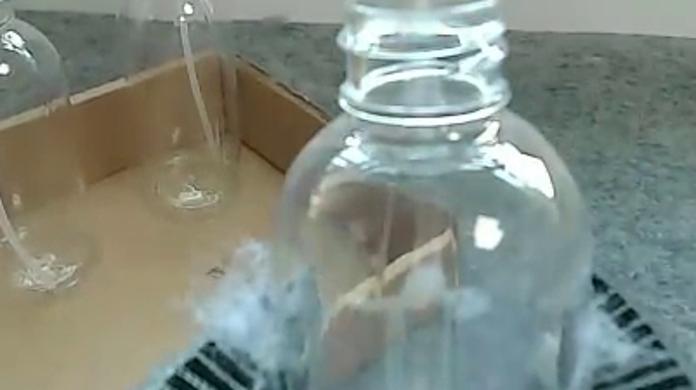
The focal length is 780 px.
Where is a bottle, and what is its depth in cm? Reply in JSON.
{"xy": [177, 70], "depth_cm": 28.1}
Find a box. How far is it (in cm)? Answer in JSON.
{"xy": [39, 364], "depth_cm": 25.8}
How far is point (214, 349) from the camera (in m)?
0.111
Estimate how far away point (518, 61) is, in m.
0.435
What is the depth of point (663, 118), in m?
0.394
